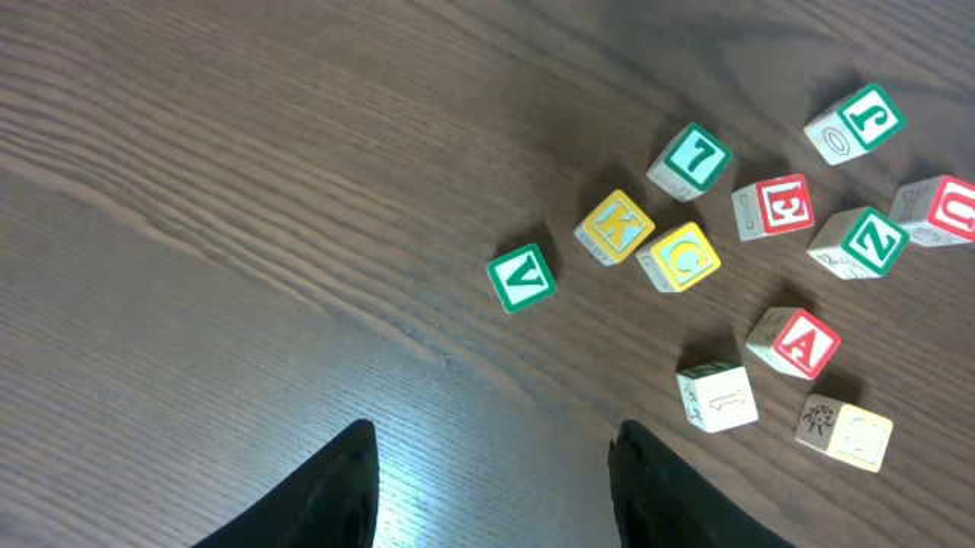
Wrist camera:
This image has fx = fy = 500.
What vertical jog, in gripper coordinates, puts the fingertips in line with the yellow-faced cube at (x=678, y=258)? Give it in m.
Down 0.039 metres.
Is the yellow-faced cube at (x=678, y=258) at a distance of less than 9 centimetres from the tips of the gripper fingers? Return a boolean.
False
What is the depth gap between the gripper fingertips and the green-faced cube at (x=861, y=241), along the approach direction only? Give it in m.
0.182 metres.
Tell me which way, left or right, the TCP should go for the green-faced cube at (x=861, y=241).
Right.
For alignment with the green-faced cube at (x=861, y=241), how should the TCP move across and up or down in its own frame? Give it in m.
Right 0.205 metres and down 0.031 metres.
